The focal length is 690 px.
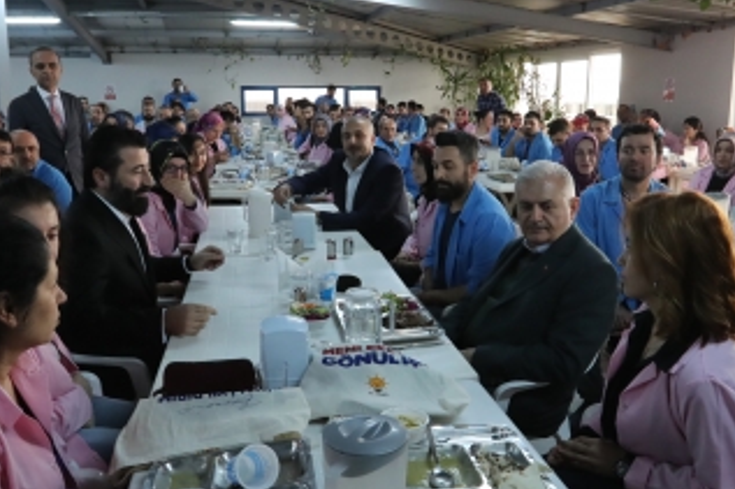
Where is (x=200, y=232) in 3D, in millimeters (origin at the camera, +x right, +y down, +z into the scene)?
(-1093, -79, 4510)

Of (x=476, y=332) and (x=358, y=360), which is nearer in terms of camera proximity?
(x=358, y=360)

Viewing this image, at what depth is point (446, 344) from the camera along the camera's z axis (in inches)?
92.8

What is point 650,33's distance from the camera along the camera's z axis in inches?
454

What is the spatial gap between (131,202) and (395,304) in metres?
1.31

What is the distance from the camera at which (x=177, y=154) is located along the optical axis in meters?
4.39

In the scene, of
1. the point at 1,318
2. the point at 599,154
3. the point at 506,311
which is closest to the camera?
the point at 1,318

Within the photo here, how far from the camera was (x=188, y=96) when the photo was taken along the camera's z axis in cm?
1522

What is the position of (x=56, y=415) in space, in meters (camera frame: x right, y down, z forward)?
(-0.89, 0.49, 1.99)

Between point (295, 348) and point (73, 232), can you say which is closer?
point (295, 348)

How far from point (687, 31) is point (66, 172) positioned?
983 cm

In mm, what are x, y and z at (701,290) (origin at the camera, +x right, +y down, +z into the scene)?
(859, 118, 1784)

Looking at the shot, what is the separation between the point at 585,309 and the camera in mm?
2380

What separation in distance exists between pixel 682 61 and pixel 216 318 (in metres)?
11.1

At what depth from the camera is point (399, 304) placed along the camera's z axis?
2.67 metres

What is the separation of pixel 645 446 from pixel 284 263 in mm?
1853

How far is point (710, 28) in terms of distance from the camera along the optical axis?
10.6 metres

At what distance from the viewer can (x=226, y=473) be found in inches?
56.9

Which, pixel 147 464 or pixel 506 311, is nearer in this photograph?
pixel 147 464

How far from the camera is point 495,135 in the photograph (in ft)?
41.1

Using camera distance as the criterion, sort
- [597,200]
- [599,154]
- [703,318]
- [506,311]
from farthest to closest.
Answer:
[599,154], [597,200], [506,311], [703,318]

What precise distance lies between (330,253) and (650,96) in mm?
10770

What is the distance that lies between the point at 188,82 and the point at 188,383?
1818 centimetres
